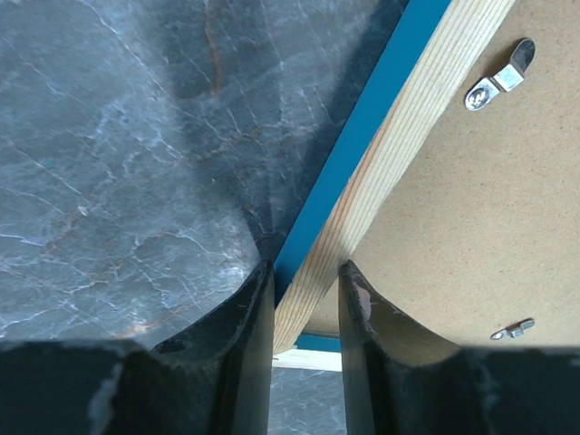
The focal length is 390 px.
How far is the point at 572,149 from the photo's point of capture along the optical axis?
13.7 cm

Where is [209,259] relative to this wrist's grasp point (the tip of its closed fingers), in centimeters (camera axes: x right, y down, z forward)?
(-3.7, -0.3, 0.2)

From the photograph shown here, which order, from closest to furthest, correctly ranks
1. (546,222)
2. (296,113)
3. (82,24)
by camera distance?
(82,24) → (296,113) → (546,222)

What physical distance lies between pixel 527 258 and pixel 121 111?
17.6 cm

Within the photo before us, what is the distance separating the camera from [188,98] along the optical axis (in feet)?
0.363

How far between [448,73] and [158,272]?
121mm

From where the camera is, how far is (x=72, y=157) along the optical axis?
11.7 centimetres

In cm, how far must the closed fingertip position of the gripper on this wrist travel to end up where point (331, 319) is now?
4.8

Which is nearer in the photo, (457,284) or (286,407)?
(457,284)

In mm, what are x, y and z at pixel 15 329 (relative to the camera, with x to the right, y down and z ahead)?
(-109, 45, 161)

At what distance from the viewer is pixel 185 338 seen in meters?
0.078

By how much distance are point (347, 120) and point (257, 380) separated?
78mm

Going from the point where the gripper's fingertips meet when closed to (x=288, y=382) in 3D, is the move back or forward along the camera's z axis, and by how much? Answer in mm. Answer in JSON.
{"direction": "forward", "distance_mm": 70}

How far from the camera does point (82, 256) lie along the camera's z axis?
0.141m

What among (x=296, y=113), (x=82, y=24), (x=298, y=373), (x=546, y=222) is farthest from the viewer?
(x=298, y=373)

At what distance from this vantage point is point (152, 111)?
11.2 cm

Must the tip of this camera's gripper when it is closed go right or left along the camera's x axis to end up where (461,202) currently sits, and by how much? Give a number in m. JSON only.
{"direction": "right", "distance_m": 0.059}

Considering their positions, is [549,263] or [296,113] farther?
[549,263]

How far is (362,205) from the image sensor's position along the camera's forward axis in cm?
12.9

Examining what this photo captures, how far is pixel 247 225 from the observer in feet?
0.466

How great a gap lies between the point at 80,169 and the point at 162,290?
0.192 feet

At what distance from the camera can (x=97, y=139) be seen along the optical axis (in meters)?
0.115

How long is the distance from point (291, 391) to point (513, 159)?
0.170 m

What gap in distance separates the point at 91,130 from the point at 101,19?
1.20 inches

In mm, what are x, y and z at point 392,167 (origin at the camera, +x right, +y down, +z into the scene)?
(33, -16, 123)

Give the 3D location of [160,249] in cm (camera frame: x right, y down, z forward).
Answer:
(-4.7, 1.2, 14.4)

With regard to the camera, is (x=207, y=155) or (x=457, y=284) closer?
(x=207, y=155)
